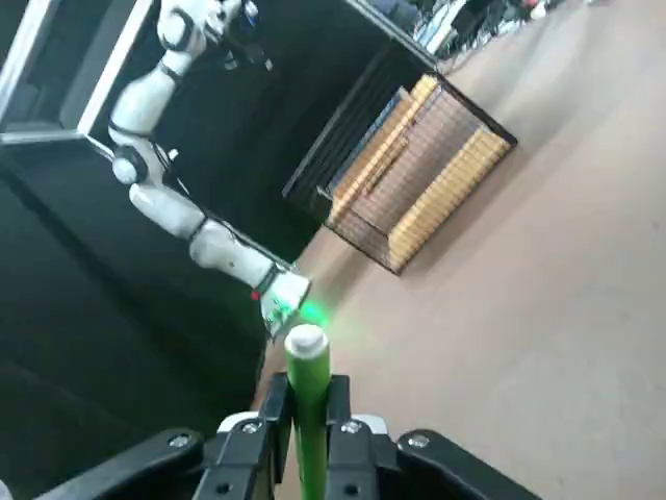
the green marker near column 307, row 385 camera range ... 132 mm
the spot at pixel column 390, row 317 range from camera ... 647 mm
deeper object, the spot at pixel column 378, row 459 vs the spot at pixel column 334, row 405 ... The spot at pixel column 334, row 405
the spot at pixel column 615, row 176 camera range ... 385 mm
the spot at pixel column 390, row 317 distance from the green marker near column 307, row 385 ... 529 mm
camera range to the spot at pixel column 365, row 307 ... 768 mm
